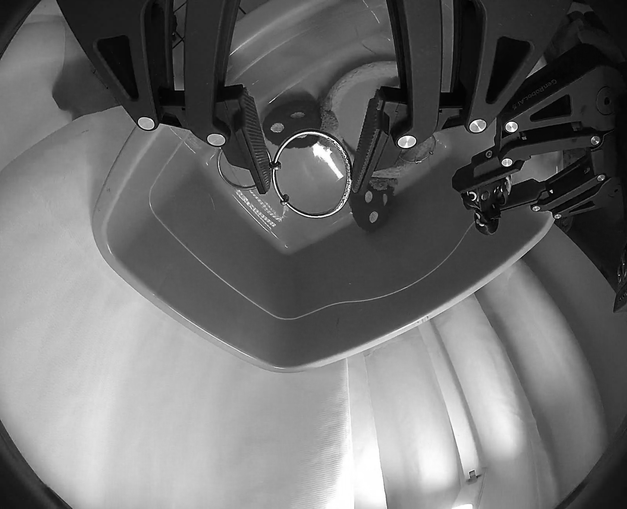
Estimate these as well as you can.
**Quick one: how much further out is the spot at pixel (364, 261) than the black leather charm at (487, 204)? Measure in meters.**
By about 0.147 m.

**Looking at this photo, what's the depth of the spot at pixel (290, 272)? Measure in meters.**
I'd say 0.334 m.

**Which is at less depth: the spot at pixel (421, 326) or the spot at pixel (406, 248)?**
The spot at pixel (406, 248) is closer.

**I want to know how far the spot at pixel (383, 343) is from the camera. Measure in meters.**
I'd say 0.453 m.

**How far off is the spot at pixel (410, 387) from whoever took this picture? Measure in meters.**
It's about 0.346 m away.

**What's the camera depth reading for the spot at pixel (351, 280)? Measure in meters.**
Around 0.272 m.

